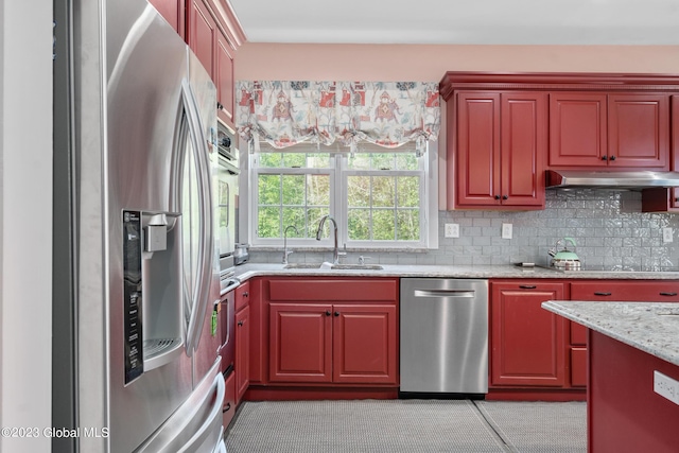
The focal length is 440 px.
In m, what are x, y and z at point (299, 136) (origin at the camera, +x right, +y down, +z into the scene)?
(-0.32, -0.73, 3.50)

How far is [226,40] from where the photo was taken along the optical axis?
2.65 metres

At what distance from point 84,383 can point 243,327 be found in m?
1.98

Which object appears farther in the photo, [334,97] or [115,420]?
[334,97]

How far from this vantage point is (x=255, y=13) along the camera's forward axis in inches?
123

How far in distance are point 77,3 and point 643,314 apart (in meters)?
1.78

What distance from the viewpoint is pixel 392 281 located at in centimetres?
297

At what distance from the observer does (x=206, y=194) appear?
3.85ft

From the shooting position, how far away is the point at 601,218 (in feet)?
11.7

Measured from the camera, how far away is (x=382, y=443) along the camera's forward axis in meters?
2.39

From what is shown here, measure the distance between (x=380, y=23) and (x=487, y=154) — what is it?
1.27 meters

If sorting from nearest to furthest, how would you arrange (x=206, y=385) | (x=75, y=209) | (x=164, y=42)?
(x=75, y=209) → (x=164, y=42) → (x=206, y=385)

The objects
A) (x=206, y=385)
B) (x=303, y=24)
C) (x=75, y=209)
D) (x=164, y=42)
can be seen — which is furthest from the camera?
(x=303, y=24)

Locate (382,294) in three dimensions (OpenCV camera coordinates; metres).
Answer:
(0.29, 0.46, 2.97)

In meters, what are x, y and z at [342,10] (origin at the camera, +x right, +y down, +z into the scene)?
(0.02, -1.52, 3.06)

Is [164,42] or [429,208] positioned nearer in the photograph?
[164,42]

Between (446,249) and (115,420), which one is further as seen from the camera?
(446,249)

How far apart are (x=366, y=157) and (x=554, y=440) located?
2393 mm

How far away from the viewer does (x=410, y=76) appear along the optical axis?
3615mm

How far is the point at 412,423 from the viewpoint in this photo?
2.63 metres

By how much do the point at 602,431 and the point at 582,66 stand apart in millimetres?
3180

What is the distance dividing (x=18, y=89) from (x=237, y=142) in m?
2.99

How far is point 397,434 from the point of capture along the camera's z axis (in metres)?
2.50
